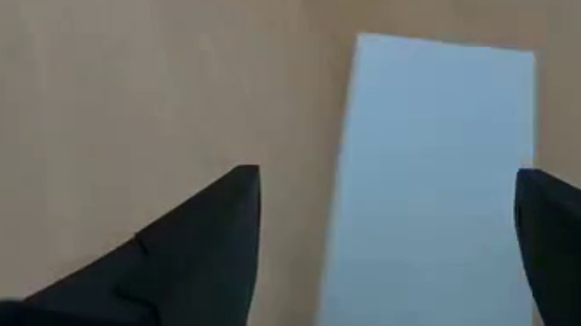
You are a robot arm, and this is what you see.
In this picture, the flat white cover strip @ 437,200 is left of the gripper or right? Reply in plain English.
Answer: I'd say right.
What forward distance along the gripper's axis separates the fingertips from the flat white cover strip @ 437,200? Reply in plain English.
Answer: About 3.4 cm.
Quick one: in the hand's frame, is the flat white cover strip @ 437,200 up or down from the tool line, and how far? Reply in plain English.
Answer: 2.2 cm down in the wrist view.
